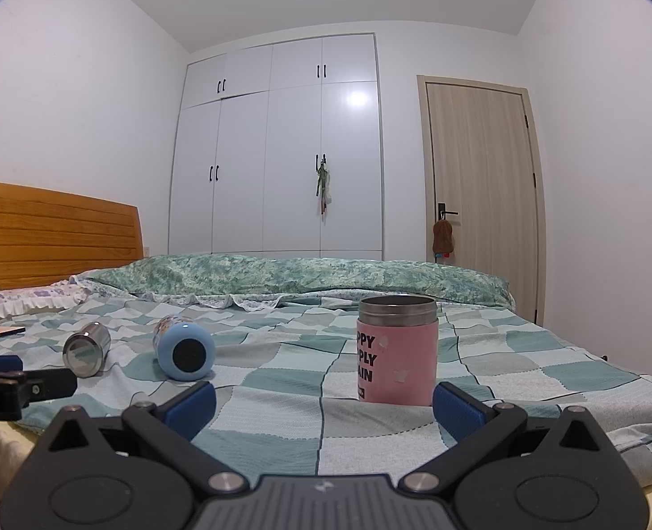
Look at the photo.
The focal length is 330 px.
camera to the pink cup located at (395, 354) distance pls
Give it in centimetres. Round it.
Estimated at 28 centimetres.
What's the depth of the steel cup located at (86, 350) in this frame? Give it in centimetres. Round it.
It's about 35 centimetres away.
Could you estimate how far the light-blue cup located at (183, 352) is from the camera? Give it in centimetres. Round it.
It's 38 centimetres away.
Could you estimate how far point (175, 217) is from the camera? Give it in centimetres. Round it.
That's 251 centimetres.
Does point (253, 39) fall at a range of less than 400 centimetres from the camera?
yes
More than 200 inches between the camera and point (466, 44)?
no
